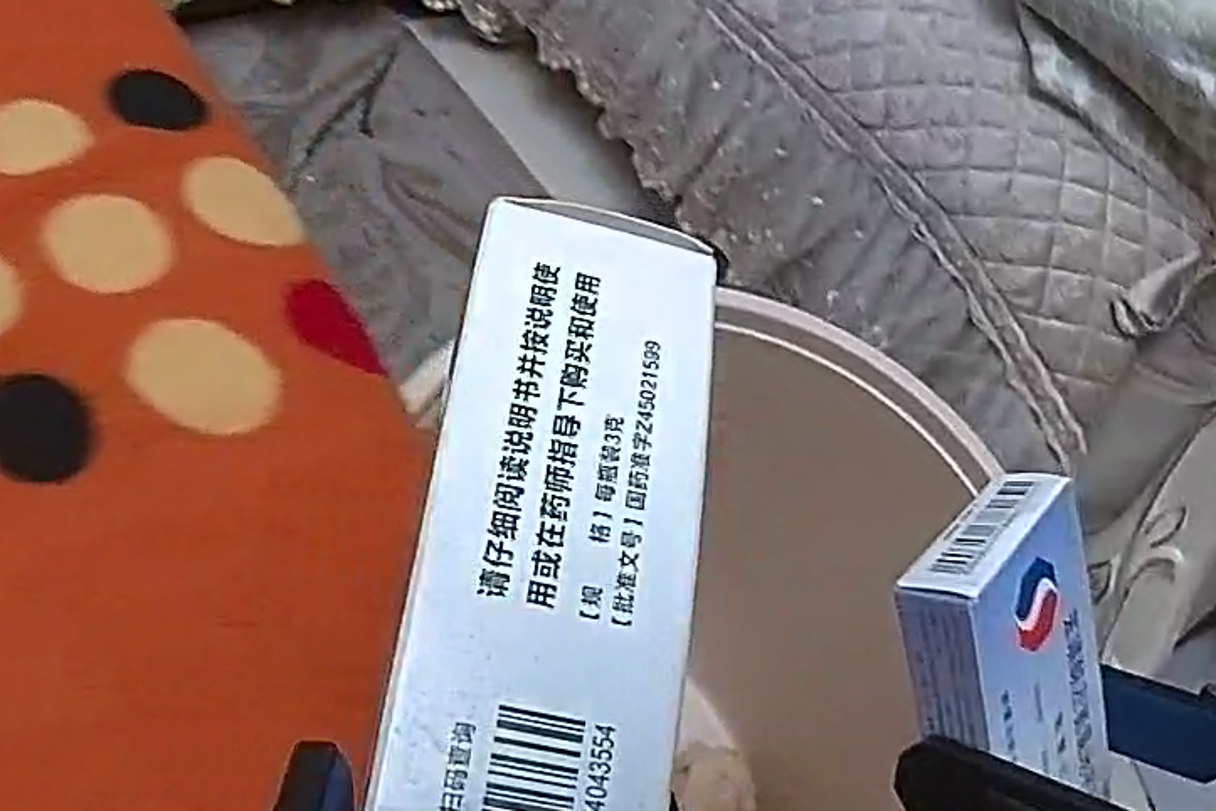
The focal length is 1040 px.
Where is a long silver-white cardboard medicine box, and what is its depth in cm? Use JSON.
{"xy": [535, 712], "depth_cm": 9.8}
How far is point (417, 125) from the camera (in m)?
1.01
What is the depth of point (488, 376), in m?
0.11
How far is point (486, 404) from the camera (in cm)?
10.8
